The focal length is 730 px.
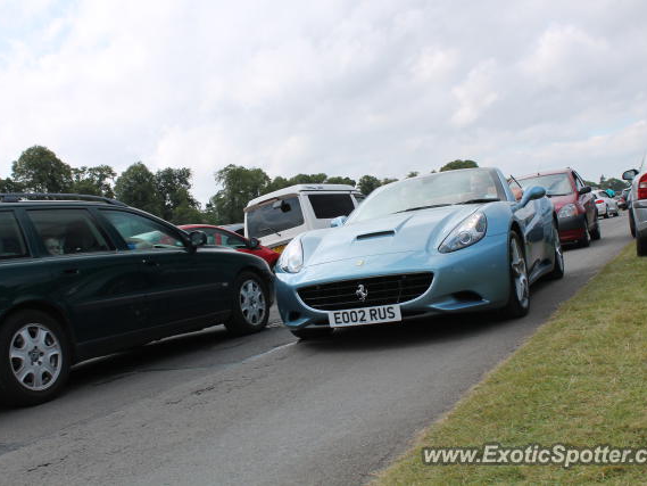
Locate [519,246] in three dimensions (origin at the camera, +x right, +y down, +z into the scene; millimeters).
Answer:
(1801, 32, 6672)

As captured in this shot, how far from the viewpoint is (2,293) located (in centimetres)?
509

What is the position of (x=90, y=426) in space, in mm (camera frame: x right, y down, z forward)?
(-1442, 1133, 4520)

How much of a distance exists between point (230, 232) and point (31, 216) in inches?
286

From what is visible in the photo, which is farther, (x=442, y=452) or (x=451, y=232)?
(x=451, y=232)

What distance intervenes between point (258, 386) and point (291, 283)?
126cm

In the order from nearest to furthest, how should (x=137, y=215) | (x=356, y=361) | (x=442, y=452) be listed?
1. (x=442, y=452)
2. (x=356, y=361)
3. (x=137, y=215)

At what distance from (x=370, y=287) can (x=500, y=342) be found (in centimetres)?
108

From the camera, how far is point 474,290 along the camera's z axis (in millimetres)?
5715

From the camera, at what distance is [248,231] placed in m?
15.0

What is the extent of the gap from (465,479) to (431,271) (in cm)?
299

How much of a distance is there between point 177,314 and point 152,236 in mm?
803

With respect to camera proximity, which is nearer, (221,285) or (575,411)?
(575,411)

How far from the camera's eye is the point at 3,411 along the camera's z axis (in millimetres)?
5285

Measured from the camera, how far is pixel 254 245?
362 inches

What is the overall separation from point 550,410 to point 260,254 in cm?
1055

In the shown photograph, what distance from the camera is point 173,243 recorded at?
716cm

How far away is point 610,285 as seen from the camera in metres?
6.86

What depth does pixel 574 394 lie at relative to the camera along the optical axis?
11.3 feet

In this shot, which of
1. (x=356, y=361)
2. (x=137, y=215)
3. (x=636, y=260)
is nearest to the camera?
(x=356, y=361)

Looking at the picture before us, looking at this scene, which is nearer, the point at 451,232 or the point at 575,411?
the point at 575,411

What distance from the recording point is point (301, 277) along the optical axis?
603cm

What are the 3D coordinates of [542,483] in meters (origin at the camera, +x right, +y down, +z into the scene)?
(0.77, 0.84, 2.53)
